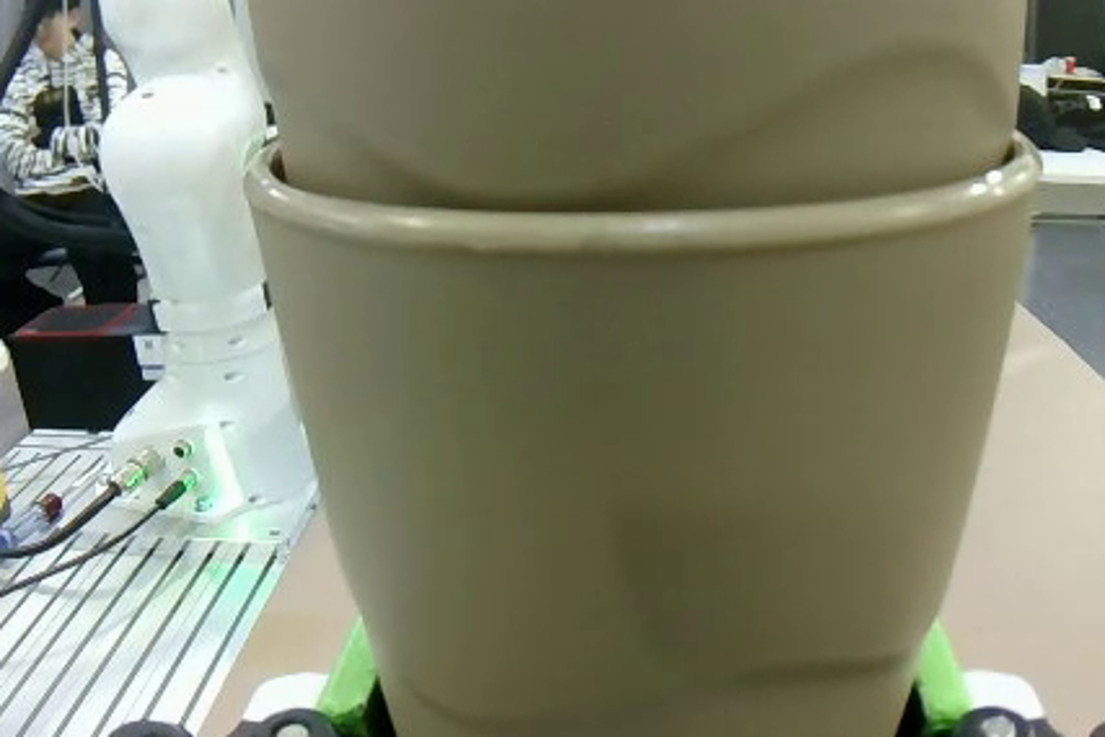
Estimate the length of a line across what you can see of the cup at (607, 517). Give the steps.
True size ≈ 5.9 cm
Endpoints: (331, 521), (963, 512)
Size in the image = √((963 - 331)² + (521 - 512)²) = 632 px
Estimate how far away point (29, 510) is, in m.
0.805
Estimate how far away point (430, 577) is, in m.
0.078
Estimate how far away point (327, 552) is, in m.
0.531
